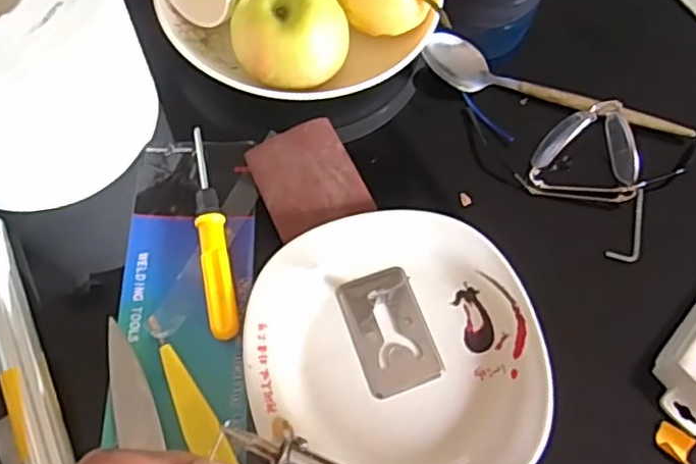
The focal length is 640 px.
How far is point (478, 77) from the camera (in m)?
0.43
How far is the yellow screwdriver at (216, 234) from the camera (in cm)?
39.2
